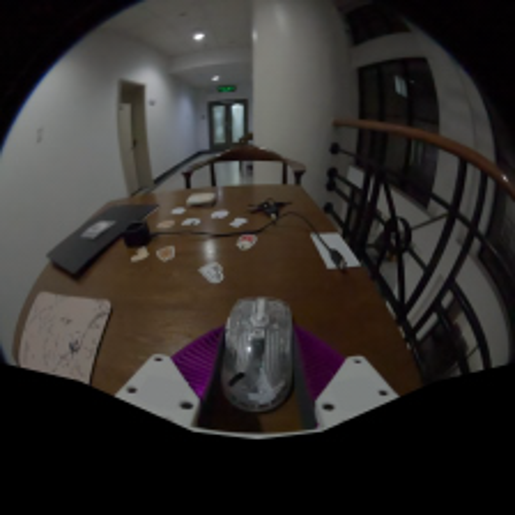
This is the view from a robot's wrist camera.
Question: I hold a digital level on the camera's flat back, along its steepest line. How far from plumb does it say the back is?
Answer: 36 degrees

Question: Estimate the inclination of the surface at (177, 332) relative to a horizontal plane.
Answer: 0 degrees

